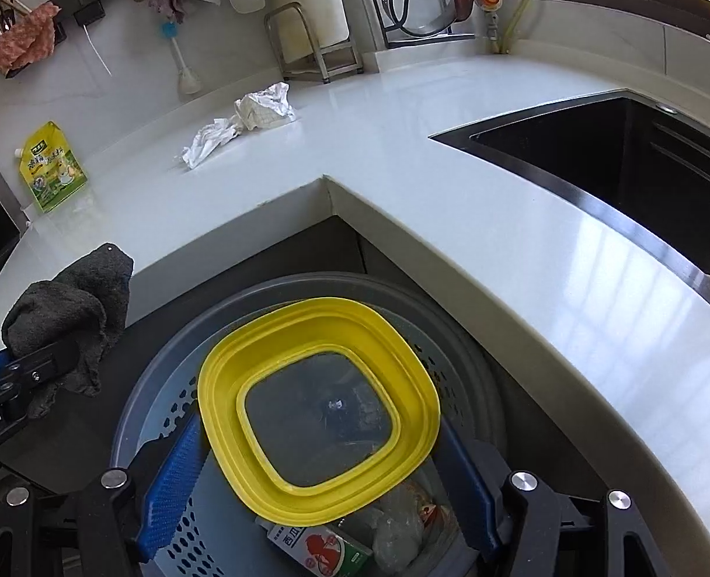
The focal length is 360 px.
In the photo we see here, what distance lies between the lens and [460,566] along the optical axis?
0.122m

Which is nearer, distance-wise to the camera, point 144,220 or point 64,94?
point 144,220

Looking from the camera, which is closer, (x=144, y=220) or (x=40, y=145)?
(x=144, y=220)

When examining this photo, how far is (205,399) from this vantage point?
104mm

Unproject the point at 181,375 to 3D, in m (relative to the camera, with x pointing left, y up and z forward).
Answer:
(0.145, -0.072, 0.271)

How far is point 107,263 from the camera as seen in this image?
167mm

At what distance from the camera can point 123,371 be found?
0.861ft

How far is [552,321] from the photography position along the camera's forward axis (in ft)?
0.423

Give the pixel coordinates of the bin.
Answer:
[177,538]

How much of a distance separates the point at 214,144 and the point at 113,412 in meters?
0.318

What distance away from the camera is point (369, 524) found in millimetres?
307

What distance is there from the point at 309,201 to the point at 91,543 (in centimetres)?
25.5

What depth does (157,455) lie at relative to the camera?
0.249 feet

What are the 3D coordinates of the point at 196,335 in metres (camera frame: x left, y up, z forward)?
(0.130, -0.037, 0.274)

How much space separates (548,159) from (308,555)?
48.0 cm

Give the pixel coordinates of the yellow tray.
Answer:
(317,334)

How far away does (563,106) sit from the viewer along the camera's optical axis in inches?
12.43

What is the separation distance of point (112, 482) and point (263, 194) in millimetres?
233

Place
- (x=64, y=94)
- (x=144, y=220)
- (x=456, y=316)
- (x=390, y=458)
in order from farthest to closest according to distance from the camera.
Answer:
(x=64, y=94) → (x=144, y=220) → (x=456, y=316) → (x=390, y=458)
